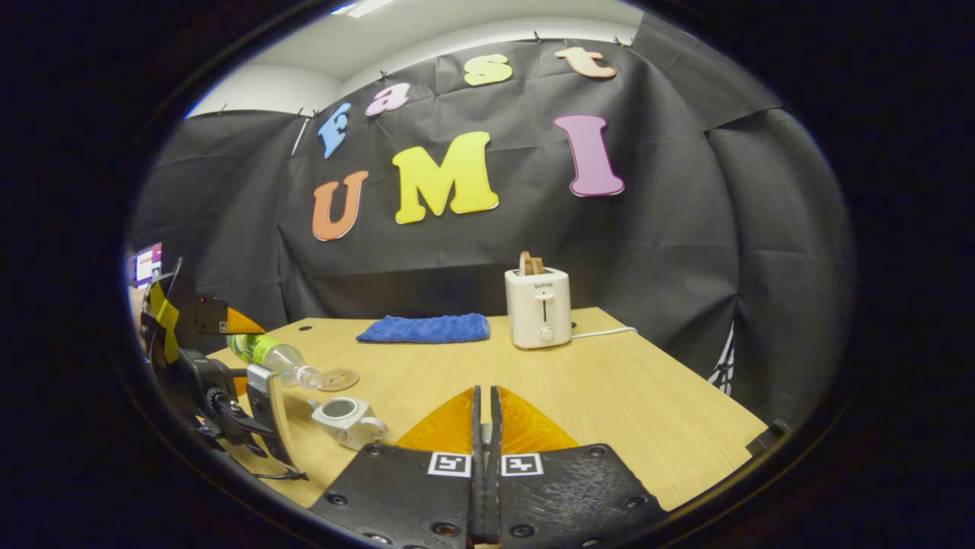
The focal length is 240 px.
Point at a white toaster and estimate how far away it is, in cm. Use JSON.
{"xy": [536, 292], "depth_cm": 45.4}
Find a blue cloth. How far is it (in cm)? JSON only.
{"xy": [442, 329], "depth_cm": 60.8}
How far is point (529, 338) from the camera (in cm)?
47.0
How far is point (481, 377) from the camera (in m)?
0.38
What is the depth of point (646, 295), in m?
0.60
